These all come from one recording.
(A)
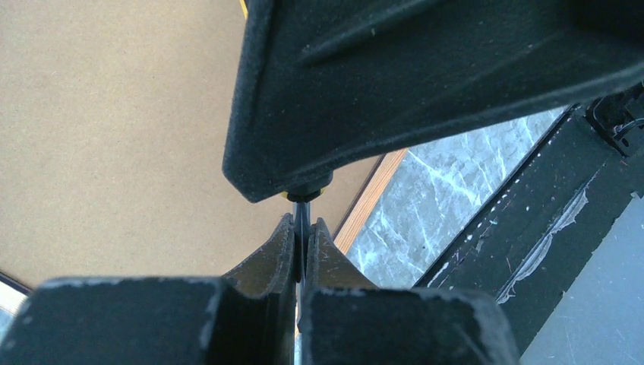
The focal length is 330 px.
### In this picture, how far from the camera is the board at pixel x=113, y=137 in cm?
25.8 cm

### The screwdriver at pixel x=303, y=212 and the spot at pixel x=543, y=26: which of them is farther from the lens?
the screwdriver at pixel x=303, y=212

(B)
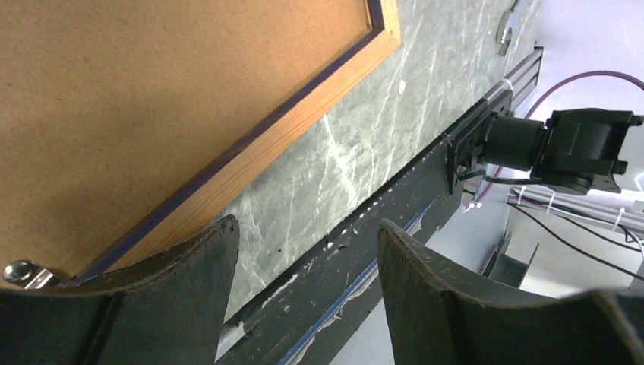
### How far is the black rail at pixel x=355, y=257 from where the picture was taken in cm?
27.1 cm

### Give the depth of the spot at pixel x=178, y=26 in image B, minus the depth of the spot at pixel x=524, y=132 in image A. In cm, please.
-23.2 cm

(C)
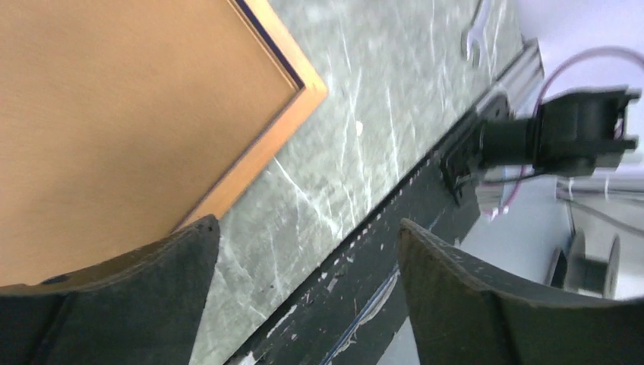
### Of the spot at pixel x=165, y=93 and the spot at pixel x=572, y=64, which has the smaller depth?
the spot at pixel x=165, y=93

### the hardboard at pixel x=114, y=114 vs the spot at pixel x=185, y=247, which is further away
the hardboard at pixel x=114, y=114

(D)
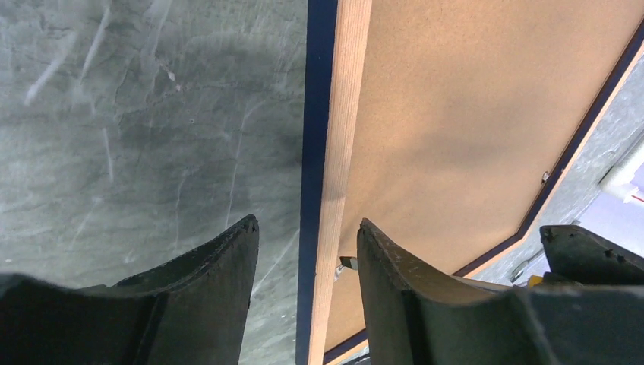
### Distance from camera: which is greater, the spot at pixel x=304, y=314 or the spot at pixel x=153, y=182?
the spot at pixel x=304, y=314

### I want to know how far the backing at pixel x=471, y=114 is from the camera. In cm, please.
20.6 cm

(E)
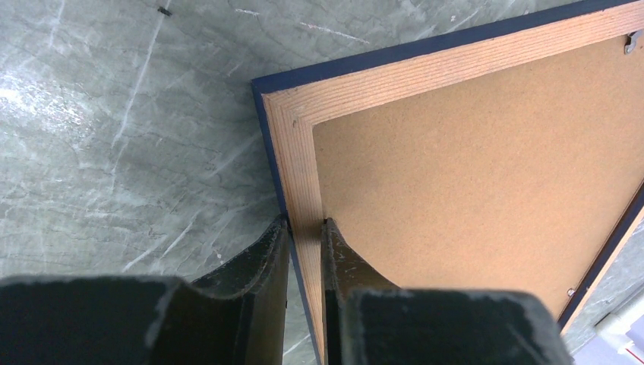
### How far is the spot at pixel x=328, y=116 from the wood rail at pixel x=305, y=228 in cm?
5.3 cm

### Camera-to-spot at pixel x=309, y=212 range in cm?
14.2 cm

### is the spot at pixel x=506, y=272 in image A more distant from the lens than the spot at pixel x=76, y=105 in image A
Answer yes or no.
yes

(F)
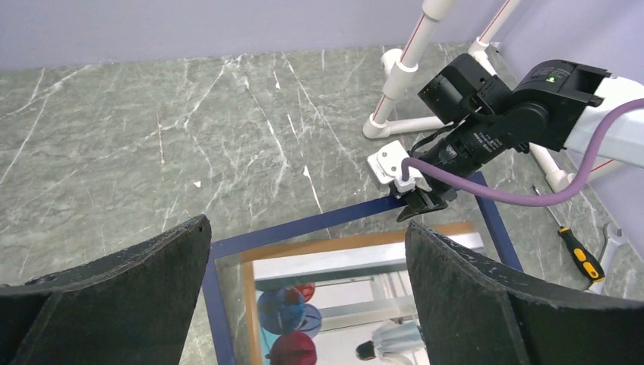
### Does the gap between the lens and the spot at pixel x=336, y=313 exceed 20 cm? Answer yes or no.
yes

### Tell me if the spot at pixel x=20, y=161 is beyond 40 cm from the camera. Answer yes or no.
yes

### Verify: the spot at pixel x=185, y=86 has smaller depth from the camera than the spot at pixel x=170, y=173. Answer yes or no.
no

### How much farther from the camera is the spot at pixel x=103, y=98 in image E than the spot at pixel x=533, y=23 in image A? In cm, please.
4.8 cm

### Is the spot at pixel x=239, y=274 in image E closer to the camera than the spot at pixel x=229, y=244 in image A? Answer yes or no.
yes

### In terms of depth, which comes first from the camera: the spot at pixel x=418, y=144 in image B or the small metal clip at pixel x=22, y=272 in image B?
the small metal clip at pixel x=22, y=272 in image B

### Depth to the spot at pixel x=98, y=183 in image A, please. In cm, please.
25.7 cm

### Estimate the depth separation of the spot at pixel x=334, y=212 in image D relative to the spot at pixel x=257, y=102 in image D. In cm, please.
3.7 cm

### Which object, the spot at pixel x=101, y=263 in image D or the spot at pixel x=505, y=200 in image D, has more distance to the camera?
the spot at pixel x=505, y=200 in image D

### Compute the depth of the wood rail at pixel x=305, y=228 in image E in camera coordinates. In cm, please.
14.6 cm

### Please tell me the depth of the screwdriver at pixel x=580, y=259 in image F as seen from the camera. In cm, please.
58.6 cm

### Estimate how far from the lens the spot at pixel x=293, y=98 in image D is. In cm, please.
14.0 cm

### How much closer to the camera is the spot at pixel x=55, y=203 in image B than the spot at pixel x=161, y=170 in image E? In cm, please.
2.0 cm

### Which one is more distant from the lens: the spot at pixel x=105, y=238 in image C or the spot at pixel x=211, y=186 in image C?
the spot at pixel x=211, y=186 in image C

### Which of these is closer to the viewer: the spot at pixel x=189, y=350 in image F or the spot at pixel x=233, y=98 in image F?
the spot at pixel x=189, y=350 in image F

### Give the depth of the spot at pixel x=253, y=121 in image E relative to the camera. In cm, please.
12.5 cm

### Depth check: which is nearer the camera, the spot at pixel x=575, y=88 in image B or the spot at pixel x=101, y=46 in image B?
the spot at pixel x=101, y=46 in image B

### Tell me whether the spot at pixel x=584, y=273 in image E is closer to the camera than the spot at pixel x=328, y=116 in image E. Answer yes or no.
no

